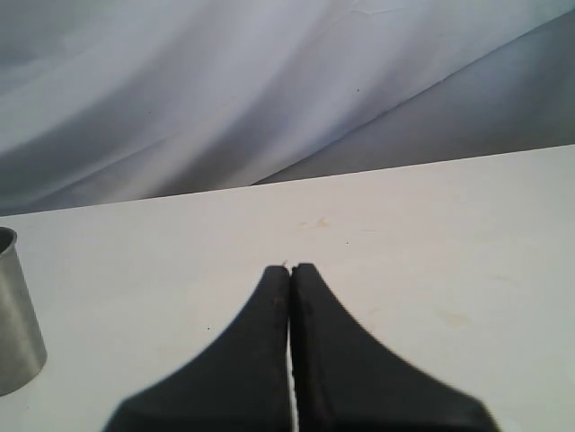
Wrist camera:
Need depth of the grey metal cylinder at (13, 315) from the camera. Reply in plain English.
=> Approximately 344 mm.
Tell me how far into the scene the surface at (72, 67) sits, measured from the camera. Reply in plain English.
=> Estimated at 818 mm.
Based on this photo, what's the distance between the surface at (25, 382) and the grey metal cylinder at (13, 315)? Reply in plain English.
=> roughly 66 mm
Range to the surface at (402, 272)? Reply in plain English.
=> Its depth is about 437 mm.
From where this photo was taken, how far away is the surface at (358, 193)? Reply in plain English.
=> The depth is 605 mm.
